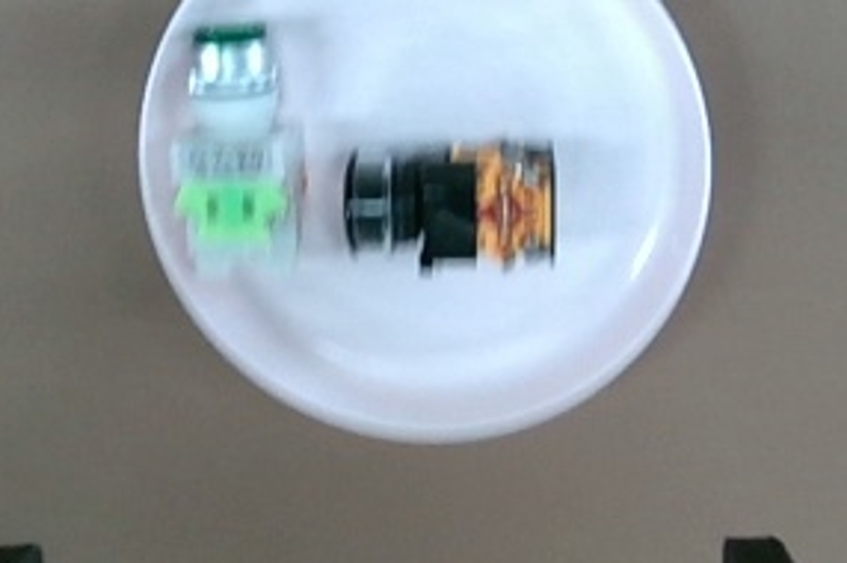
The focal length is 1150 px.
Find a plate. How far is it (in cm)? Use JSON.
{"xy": [436, 7], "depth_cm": 37.2}
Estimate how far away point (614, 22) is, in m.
0.365
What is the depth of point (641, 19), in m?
0.362
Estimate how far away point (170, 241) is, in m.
0.384
